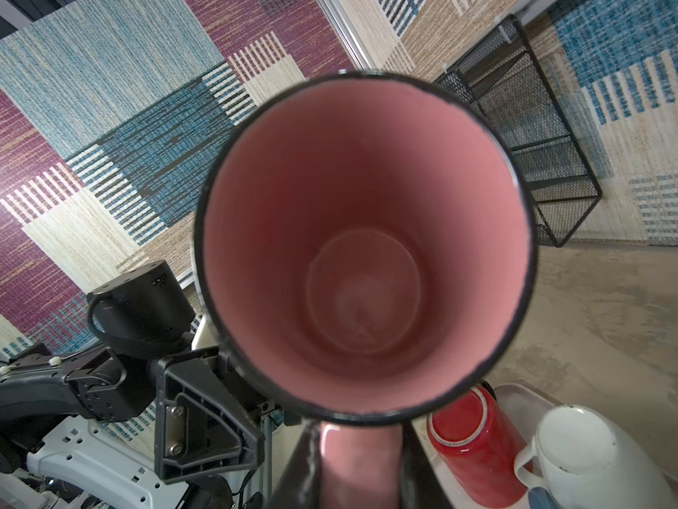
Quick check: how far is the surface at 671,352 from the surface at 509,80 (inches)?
I'd say 16.6 inches.

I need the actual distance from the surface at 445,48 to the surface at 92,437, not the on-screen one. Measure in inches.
I get 32.1 inches.

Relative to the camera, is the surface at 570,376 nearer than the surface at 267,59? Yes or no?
Yes

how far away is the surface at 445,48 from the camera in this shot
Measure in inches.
About 21.1 inches from the camera.

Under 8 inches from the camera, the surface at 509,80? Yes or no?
No

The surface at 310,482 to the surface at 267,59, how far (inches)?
The distance is about 32.7 inches.

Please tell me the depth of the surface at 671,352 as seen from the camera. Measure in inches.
11.6 inches or so.

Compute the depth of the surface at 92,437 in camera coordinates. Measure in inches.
Depth: 16.1 inches.

